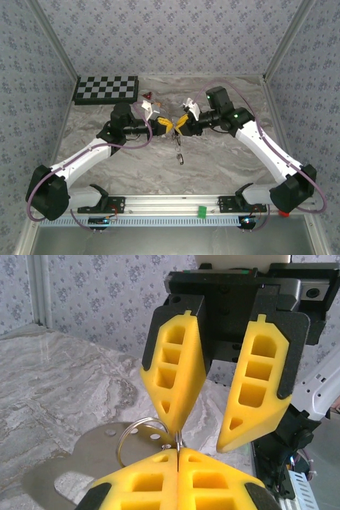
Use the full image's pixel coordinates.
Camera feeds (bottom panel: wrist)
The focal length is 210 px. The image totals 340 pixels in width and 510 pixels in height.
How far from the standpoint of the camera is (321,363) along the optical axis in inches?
14.96

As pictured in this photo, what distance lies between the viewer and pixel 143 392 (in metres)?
0.557

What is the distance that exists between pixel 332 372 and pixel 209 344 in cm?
32.6

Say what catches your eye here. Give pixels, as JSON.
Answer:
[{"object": "silvery keyring", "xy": [139, 428]}]

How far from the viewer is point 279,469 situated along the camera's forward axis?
431 millimetres

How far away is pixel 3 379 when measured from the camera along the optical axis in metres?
0.472

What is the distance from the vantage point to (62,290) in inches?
27.97

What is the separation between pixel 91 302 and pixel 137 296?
0.548 ft

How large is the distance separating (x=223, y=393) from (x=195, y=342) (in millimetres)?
555

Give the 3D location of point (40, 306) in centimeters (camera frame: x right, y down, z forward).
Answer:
(-44.5, -25.9, 73.1)

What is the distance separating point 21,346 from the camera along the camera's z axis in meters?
0.589

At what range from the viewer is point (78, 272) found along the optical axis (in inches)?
26.36

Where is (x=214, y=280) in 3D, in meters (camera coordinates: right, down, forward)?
(0.025, -0.058, 0.119)

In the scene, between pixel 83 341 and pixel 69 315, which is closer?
pixel 83 341

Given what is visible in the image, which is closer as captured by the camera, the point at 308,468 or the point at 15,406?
the point at 15,406

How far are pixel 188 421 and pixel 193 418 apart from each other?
0.064 ft

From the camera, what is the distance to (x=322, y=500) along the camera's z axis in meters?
0.417

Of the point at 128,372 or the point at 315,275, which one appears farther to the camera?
the point at 128,372
